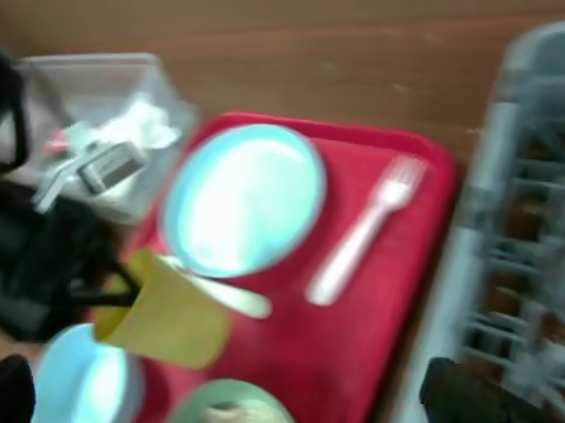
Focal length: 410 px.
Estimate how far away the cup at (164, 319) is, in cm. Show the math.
True size ≈ 6.6 cm
Edge pixels: (140, 354), (191, 282)
Apparent size = √((191 − 140)² + (354 − 282)²) = 88 px
Distance from the camera = focal length × true size / apparent size = 410 × 6.6 / 88 = 30.8 cm
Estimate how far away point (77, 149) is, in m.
0.623
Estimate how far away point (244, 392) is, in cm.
32.7
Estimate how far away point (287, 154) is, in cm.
44.4
